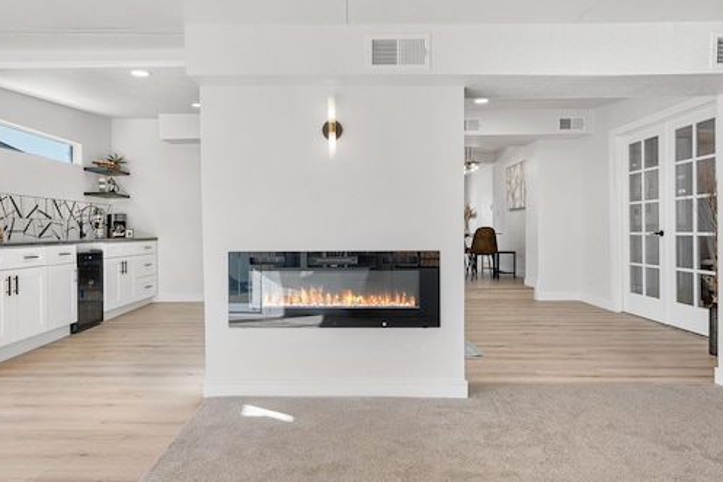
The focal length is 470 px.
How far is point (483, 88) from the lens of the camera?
2.95 meters

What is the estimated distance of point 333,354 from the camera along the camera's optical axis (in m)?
2.90

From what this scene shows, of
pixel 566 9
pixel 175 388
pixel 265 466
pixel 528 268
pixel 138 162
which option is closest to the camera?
pixel 265 466

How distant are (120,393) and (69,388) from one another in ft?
1.33

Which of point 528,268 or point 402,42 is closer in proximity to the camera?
point 402,42

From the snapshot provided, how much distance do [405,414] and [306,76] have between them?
1978mm

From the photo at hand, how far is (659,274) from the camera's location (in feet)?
16.3

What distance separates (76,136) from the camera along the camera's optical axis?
17.6 ft

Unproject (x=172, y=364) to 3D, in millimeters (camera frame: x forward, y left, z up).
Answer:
(3491, 1430, -932)

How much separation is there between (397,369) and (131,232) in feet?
14.7

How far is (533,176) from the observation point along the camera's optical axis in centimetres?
709

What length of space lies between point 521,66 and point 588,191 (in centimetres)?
396

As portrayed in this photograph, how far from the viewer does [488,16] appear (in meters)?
2.61

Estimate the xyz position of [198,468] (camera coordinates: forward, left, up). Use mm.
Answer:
(1991, 698, -969)

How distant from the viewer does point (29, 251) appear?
12.4 ft

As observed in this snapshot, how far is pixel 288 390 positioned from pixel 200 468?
90 centimetres

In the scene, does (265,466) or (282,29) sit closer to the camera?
(265,466)

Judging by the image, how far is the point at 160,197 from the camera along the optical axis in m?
6.08

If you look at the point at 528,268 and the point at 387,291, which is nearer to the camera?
the point at 387,291

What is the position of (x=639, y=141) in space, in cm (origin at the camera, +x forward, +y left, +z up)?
(524, -299, 107)

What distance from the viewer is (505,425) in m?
2.48

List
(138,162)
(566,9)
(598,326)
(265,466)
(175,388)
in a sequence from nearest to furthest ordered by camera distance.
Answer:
(265,466)
(566,9)
(175,388)
(598,326)
(138,162)

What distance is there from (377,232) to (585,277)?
436cm
